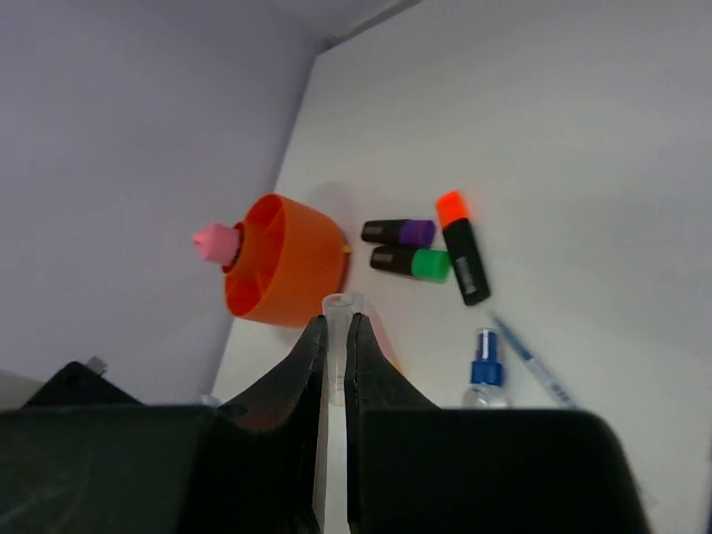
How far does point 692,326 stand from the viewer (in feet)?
0.770

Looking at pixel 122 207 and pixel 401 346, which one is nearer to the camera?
pixel 401 346

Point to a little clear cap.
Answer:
(339,312)

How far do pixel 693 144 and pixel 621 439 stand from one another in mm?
179

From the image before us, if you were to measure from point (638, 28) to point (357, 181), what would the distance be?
1.032 ft

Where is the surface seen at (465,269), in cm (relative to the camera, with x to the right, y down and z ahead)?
(8.7, -0.1, 35.4)

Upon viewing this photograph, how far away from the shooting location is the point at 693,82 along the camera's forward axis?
26.8cm

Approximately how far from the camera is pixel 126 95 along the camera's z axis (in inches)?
24.39

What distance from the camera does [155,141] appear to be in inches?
25.57

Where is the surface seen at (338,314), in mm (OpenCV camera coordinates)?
(-6, 14, 139)

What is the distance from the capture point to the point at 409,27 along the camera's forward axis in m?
0.547

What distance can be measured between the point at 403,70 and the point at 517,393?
15.87 inches

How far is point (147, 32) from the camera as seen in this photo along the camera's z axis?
625 millimetres

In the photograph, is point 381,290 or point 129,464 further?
point 381,290

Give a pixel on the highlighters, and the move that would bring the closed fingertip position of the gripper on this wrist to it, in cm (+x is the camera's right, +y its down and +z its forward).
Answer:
(412, 261), offset (5.5, -2.7, 25.2)

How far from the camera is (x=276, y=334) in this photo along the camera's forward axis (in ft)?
1.952

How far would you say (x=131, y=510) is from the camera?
0.029 meters

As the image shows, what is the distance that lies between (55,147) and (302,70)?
1.323 feet

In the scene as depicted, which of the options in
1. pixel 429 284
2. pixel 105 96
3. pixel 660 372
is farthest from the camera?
pixel 105 96
